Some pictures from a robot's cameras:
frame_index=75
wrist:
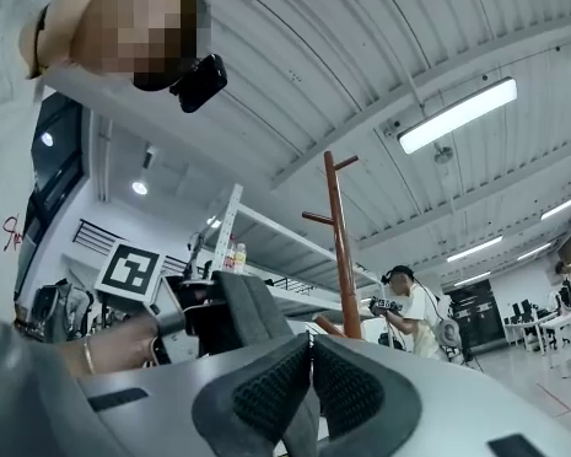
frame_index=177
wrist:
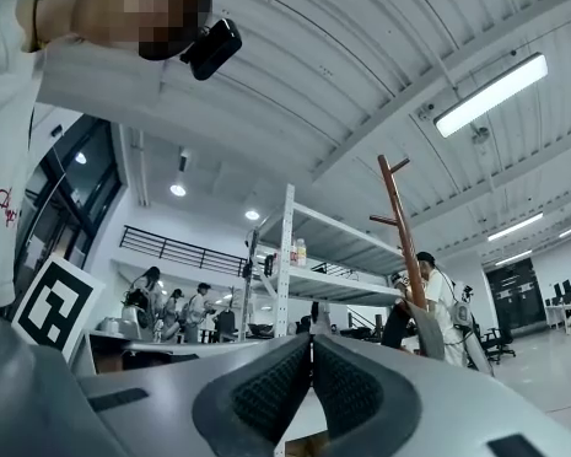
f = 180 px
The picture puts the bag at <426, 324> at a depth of 0.3 m.
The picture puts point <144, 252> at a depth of 5.1 m.
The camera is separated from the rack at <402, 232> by 0.5 m.
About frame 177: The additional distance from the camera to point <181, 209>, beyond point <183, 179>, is 1.0 m.
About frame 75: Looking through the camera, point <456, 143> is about 1.4 m away.
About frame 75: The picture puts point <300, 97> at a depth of 1.4 m.
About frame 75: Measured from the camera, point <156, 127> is 1.5 m away.
